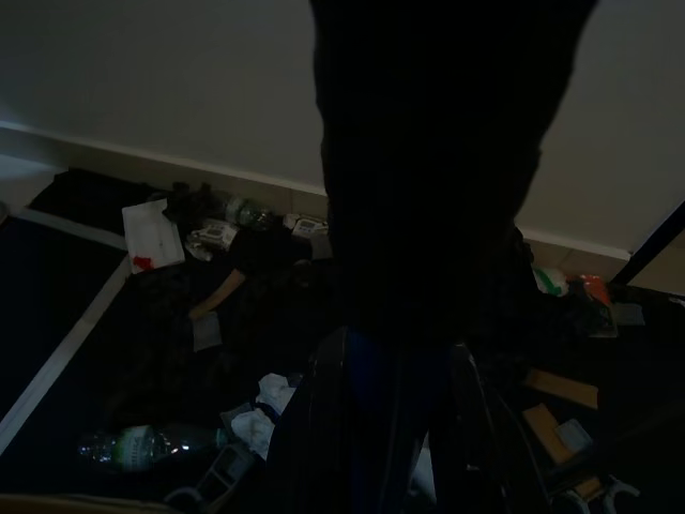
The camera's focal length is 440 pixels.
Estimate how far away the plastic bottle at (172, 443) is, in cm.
59.8
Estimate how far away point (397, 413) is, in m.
0.073
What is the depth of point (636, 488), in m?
0.638
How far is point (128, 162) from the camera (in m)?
0.946
